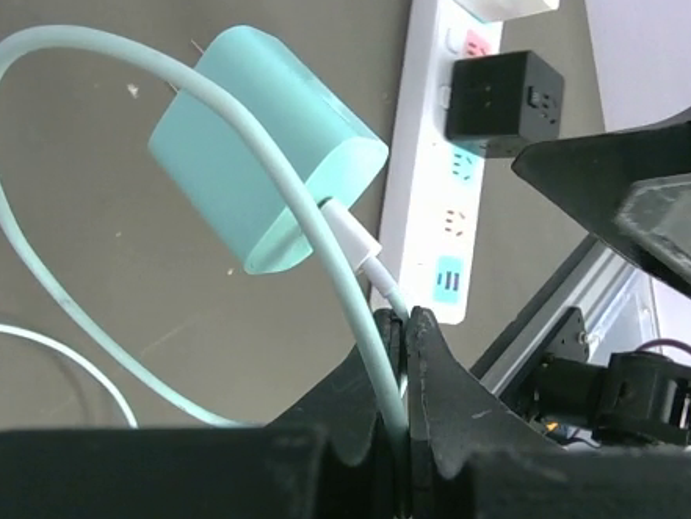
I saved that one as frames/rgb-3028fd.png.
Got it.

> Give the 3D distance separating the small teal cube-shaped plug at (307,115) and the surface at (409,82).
30.6 centimetres
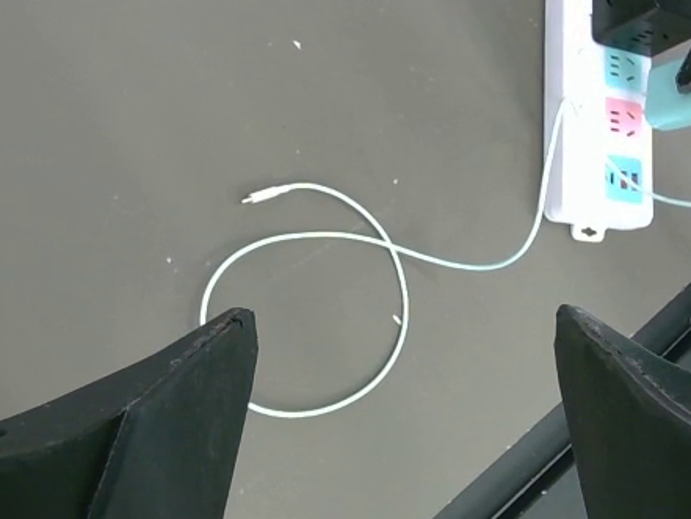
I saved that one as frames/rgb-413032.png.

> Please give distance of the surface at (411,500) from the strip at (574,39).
33.1 centimetres
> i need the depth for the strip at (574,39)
41.5 centimetres
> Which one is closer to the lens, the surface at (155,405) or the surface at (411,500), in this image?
The surface at (155,405)
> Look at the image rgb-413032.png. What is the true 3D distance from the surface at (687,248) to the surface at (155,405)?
48.0 centimetres
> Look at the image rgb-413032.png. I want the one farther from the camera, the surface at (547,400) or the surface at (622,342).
The surface at (547,400)
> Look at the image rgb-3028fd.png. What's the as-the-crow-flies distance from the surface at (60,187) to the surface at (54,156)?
1.4 centimetres
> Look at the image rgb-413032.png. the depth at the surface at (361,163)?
39.4 centimetres
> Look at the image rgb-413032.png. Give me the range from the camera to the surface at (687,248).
46.7 centimetres
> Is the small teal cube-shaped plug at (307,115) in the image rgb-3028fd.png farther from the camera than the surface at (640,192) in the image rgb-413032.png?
Nope
